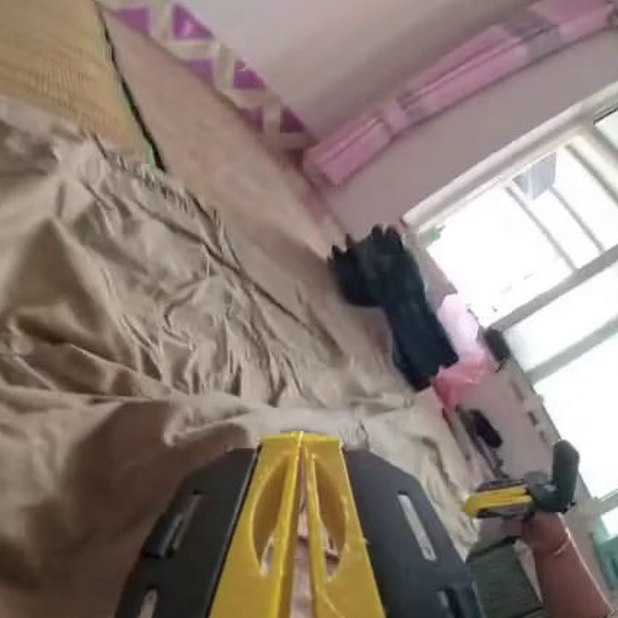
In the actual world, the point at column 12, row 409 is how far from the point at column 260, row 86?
approximately 2.77 metres
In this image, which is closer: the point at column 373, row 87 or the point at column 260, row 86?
the point at column 260, row 86
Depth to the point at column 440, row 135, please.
approximately 2.80 metres
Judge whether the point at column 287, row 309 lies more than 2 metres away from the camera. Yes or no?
no
